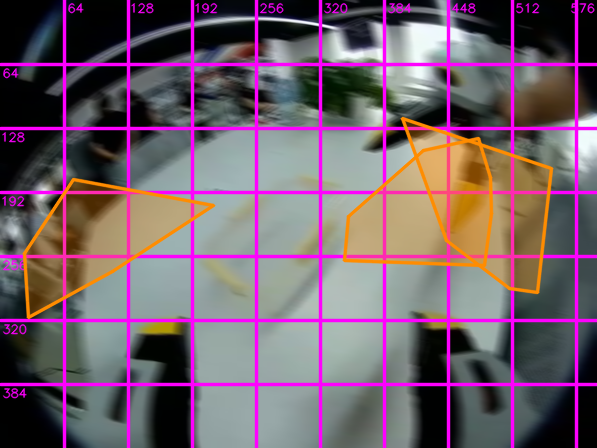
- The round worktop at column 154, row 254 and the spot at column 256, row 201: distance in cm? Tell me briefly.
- Close to 26.1cm.
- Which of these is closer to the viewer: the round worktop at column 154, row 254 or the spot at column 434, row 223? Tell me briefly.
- It's the spot at column 434, row 223.
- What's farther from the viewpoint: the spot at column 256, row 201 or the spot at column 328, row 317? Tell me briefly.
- I think the spot at column 256, row 201.
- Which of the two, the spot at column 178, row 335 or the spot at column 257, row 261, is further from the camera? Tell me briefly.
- The spot at column 257, row 261 is farther.
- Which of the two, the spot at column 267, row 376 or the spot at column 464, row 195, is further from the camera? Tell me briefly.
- That would be the spot at column 267, row 376.
